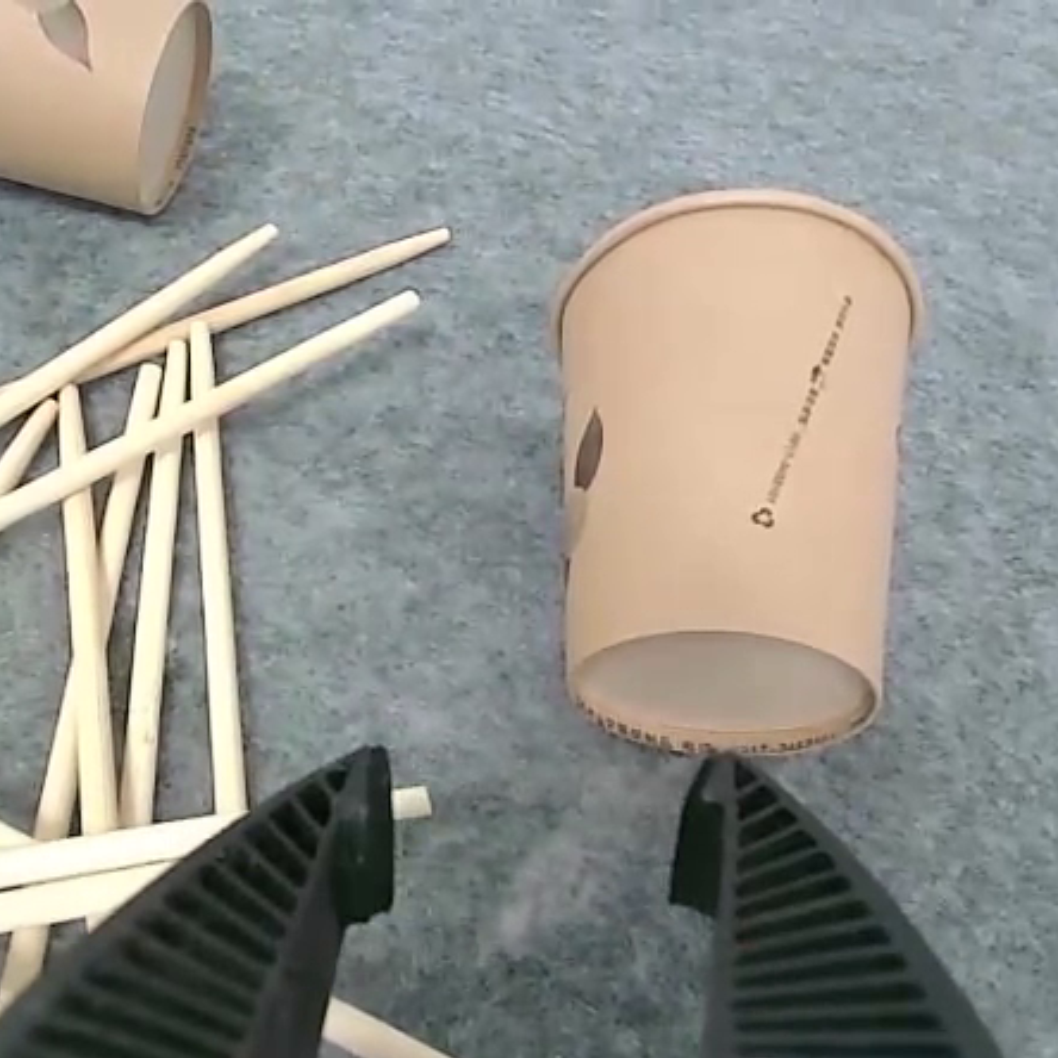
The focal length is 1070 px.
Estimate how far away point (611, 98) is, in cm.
30.5
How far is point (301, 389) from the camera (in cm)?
24.0
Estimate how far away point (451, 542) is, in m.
0.222
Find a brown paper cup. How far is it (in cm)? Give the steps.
Location: (739, 322)
Opposite edges: (565, 471), (894, 471)
Size in the image = 894 - 565 = 329 px
Real size: about 5.5 cm
Distance = focal length * real size / size in the image = 1070 * 5.5 / 329 = 17.9 cm
